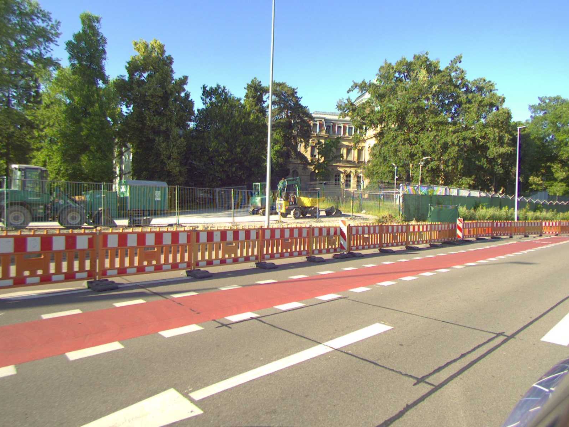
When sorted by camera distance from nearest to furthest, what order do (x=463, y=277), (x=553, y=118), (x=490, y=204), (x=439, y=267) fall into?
(x=463, y=277) → (x=439, y=267) → (x=490, y=204) → (x=553, y=118)

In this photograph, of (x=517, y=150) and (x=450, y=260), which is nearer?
(x=450, y=260)

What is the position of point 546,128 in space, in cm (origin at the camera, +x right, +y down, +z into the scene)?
(4575, -1383, 6130)

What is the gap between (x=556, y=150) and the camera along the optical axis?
67164 mm

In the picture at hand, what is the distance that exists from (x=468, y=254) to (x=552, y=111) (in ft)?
213

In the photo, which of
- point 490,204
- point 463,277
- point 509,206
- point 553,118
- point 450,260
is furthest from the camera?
point 553,118

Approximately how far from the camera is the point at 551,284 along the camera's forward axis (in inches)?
303

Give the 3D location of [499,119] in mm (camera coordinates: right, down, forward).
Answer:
(28472, -11478, 45915)

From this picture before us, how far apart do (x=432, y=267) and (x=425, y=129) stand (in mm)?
43733

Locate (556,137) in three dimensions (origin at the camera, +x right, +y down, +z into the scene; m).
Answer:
(46.38, -12.09, 59.88)

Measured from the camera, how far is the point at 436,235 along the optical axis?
1761cm

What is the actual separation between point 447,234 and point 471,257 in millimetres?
6564

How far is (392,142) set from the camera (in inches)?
1962

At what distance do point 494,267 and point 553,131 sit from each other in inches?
2543

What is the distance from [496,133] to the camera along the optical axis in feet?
142

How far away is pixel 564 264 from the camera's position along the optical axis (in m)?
10.9

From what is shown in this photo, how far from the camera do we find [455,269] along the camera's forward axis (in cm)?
956

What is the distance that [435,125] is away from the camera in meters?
46.6

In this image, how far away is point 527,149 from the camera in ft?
161

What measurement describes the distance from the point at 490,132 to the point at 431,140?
8.02 metres

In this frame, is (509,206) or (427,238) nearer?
(427,238)

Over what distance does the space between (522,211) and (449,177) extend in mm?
13973

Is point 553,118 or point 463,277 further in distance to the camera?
point 553,118
